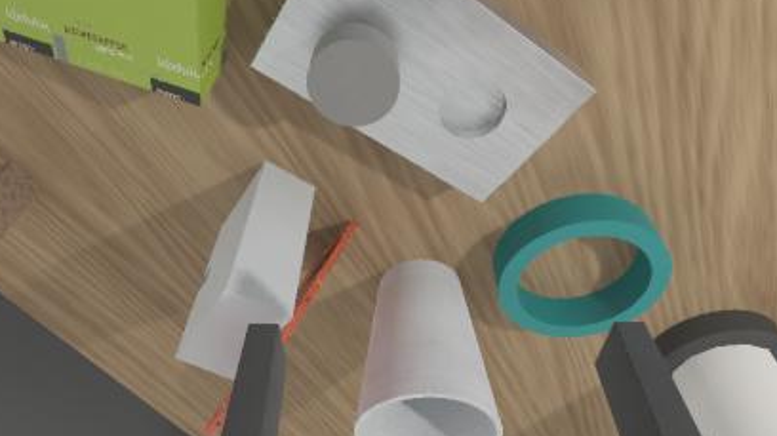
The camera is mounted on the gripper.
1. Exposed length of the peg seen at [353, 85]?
about 1.8 cm
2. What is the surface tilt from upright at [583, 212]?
about 1°
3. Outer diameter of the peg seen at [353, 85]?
about 3.8 cm
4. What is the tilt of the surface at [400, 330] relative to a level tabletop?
about 83°
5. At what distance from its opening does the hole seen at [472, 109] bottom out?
about 0.7 cm
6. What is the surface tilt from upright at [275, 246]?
about 0°
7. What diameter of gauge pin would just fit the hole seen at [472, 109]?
about 3.0 cm
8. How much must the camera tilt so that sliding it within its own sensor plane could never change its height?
about 39°
